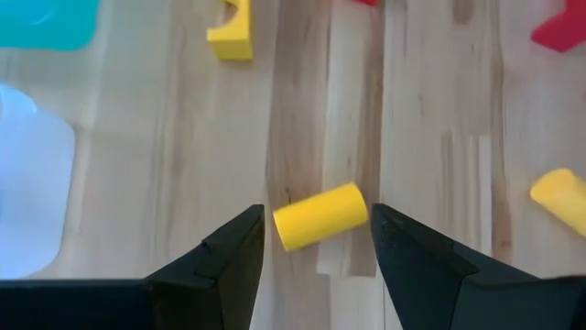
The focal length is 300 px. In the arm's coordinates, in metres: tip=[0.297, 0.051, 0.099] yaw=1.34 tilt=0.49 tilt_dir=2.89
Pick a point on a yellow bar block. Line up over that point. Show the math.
Yellow bar block: pixel (322, 215)
Spot straight below the gripper: (309, 215)
Gap right in the picture ≈ 0.008 m
Gap up in the picture ≈ 0.000 m
Picture right, in the arm's axes = (cos(yaw), sin(yaw)) = (cos(1.34), sin(1.34)) = (0.229, 0.973)
Picture up, in the arm's axes = (-sin(yaw), cos(yaw)) = (-0.973, 0.229)
Move = gap right × picture right + gap up × picture up = 0.008 × (0.229, 0.973) + 0.000 × (-0.973, 0.229) = (0.002, 0.008) m
New position = tip + move = (0.297, 0.051) + (0.002, 0.008) = (0.299, 0.059) m
Distance to move = √(0.002² + 0.008²) = 0.008 m
Already lined up (within 0.02 m)? 0.008 < 0.02, so yes
